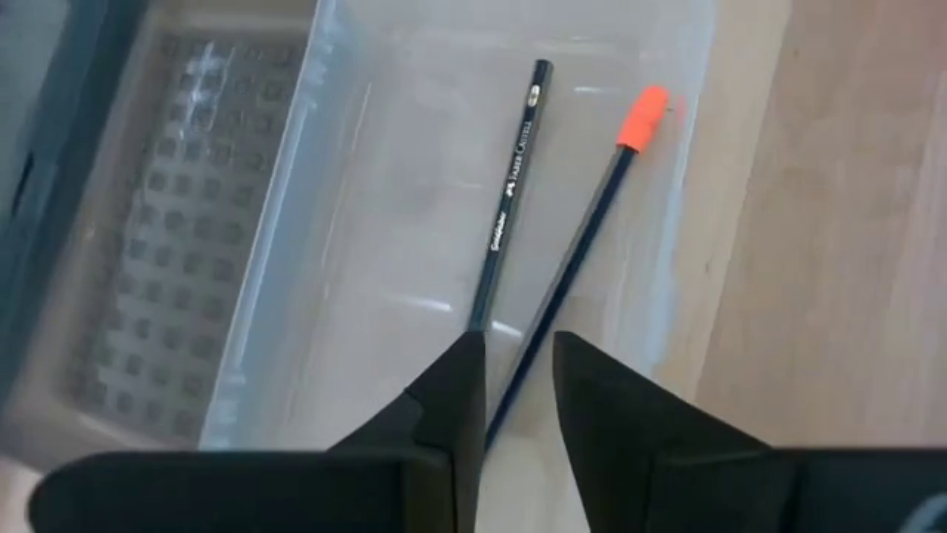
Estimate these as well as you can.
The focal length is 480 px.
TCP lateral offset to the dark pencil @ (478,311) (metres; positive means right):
-0.010
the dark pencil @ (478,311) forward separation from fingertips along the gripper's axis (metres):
0.063
